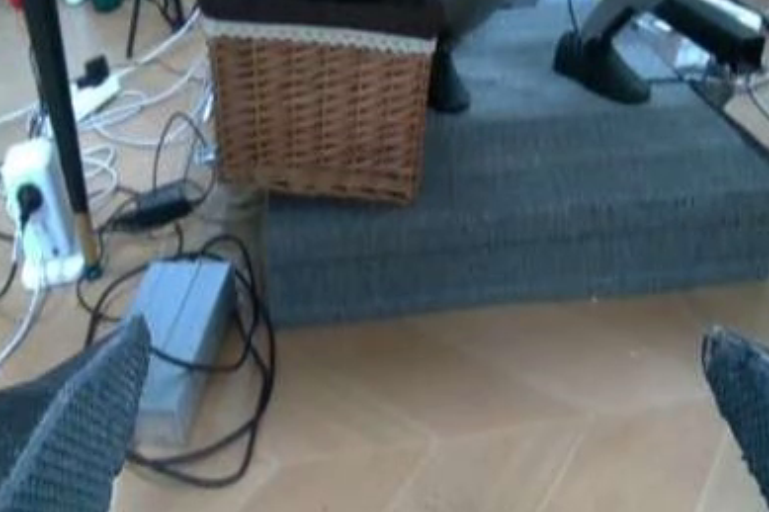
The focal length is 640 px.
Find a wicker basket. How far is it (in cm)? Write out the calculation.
Pixel: (319, 103)
Edges: (217, 103), (424, 120)
Size in pixels = √((424 - 217)² + (120 - 103)²) = 208 px
Real size ≈ 28.8 cm
Distance = focal length · real size / size in pixels = 640 · 28.8 / 208 = 88.6 cm
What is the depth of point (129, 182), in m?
1.30
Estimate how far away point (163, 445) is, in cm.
81.8
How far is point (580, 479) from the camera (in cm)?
76.1
